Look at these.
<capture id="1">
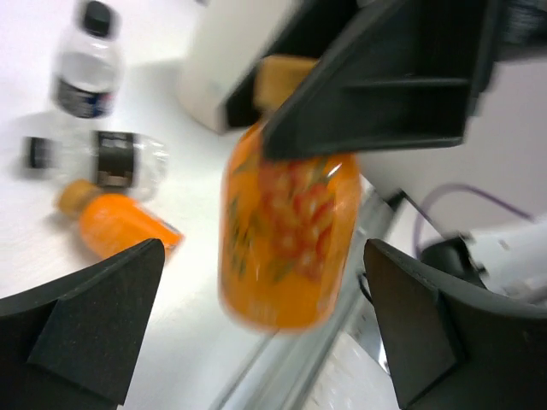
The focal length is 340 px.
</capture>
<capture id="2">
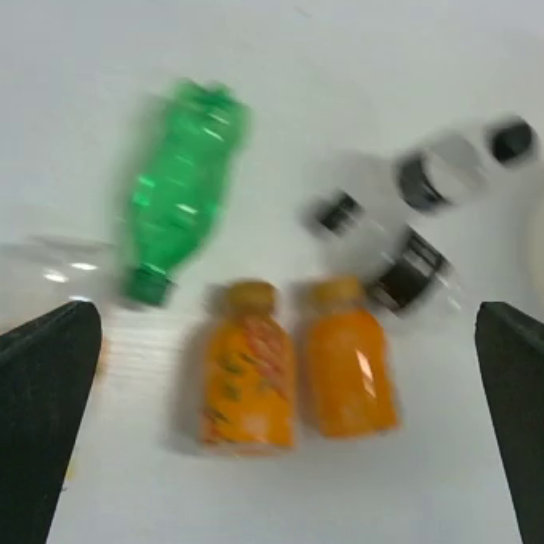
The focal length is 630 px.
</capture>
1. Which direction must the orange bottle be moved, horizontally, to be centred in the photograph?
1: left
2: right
1
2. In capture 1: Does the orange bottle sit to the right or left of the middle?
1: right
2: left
2
